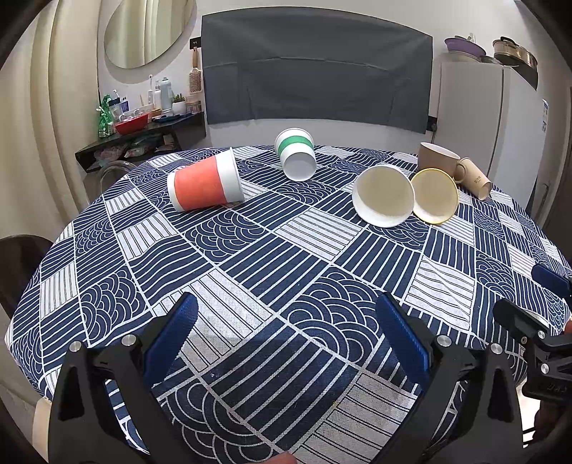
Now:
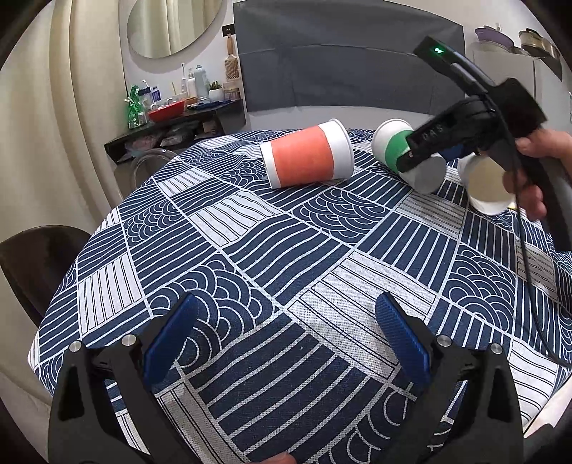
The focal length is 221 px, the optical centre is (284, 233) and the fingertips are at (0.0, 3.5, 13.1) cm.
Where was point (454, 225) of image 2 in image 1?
[335, 246]
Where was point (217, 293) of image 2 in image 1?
[117, 293]
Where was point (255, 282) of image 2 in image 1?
[141, 287]
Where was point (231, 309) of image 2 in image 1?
[122, 305]
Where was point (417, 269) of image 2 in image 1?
[263, 288]
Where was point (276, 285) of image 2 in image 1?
[151, 291]
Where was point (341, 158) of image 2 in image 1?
[229, 185]
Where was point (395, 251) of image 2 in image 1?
[250, 270]
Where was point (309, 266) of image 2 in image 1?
[176, 278]
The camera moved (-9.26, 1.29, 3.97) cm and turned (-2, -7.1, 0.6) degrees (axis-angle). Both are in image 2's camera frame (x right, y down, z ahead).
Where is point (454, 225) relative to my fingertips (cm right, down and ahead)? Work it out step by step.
Match in image 1: (335, 246)
Lens distortion: too large to triangulate
Estimated depth ~ 17.5 cm
Right of the camera ~ 17.1 cm
Down from the camera ~ -0.8 cm
From the fingertips = (right, down, depth) - fingertips = (17.1, -0.8, 17.5) - (0.0, 3.5, 13.1) = (17.1, -4.3, 4.4) cm
Between the fingers? no
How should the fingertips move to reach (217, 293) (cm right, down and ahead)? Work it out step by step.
Match in image 1: (117, 293)
Lens distortion: too large to triangulate
Estimated depth ~ 14.0 cm
Right of the camera ~ -4.6 cm
Down from the camera ~ 4.1 cm
From the fingertips = (right, down, depth) - fingertips = (-4.6, 4.1, 14.0) - (0.0, 3.5, 13.1) = (-4.6, 0.6, 0.9) cm
Between the fingers? maybe
